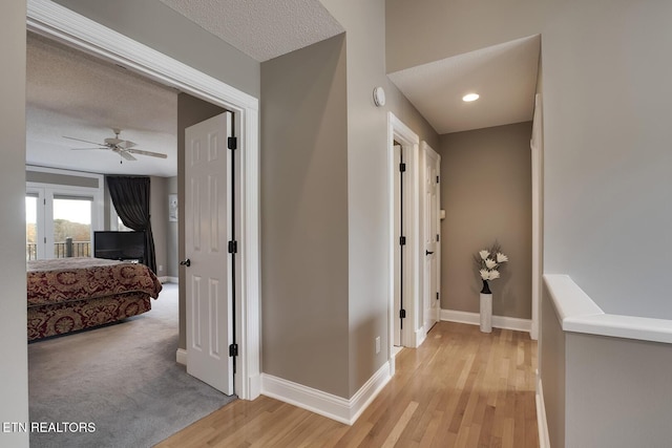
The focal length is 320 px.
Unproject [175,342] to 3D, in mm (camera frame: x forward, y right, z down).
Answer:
(3367, -1699, 1259)

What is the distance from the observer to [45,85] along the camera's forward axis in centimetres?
281

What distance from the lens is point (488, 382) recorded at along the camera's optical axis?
94.7 inches

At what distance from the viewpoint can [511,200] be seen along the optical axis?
11.9 ft

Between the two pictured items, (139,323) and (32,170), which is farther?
(32,170)

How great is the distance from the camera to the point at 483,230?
378 centimetres

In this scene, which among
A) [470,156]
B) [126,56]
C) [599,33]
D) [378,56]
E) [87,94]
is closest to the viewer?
[126,56]

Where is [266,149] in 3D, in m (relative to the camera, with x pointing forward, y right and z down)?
(2.29, -0.50, -0.54)

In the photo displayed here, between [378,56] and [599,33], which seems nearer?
[599,33]

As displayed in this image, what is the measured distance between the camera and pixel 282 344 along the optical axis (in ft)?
7.23

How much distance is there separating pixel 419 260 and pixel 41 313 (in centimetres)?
413

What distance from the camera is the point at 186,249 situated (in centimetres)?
257

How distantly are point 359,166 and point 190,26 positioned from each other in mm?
1269

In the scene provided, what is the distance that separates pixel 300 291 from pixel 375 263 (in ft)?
1.89

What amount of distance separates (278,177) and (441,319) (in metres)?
2.89

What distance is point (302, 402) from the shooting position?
2100 millimetres

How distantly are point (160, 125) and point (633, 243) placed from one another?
468cm

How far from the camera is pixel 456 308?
3916 mm

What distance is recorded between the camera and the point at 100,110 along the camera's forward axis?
11.3 ft

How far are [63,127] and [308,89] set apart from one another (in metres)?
3.73

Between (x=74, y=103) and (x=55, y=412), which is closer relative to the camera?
(x=55, y=412)

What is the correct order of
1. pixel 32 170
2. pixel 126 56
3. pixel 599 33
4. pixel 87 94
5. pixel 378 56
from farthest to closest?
pixel 32 170 → pixel 87 94 → pixel 378 56 → pixel 599 33 → pixel 126 56

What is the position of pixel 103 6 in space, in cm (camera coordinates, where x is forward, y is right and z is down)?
(142, -104, -97)
